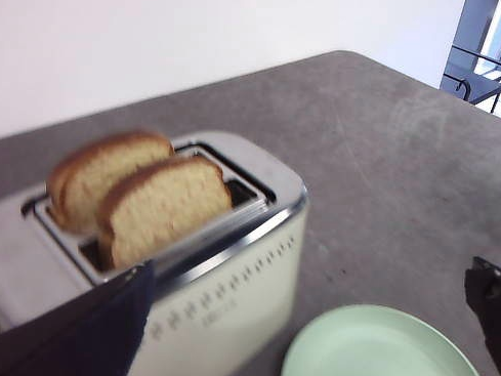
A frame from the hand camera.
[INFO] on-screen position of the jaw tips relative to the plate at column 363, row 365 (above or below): above
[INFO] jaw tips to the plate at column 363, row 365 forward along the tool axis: 27.0 centimeters
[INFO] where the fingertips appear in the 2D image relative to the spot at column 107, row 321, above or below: above
